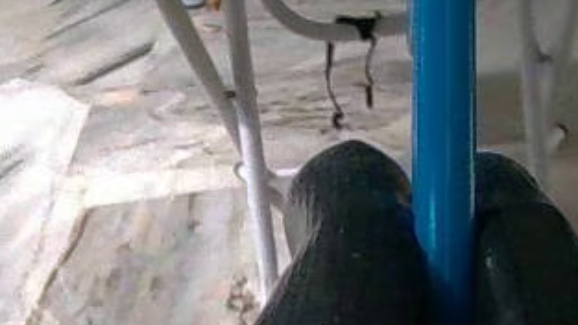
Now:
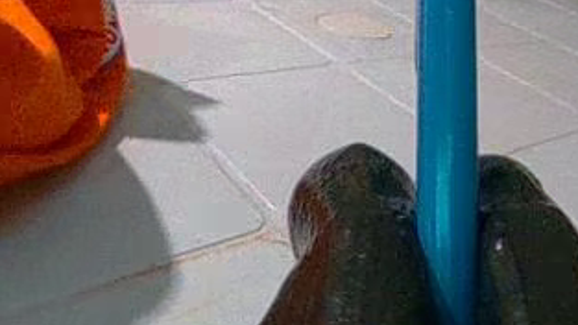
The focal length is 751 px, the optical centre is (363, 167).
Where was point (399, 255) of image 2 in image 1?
on the gripper
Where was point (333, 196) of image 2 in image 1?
on the gripper
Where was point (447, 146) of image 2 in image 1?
moved
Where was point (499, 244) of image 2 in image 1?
on the gripper
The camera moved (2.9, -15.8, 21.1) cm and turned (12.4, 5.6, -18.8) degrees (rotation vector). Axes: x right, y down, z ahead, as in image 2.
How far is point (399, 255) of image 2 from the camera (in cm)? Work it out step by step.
Same point in image 1: it moves with the camera, so can't triangulate
Estimated depth ≈ 7.0 cm
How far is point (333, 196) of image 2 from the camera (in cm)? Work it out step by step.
Same point in image 1: it moves with the camera, so can't triangulate
Estimated depth ≈ 8.3 cm
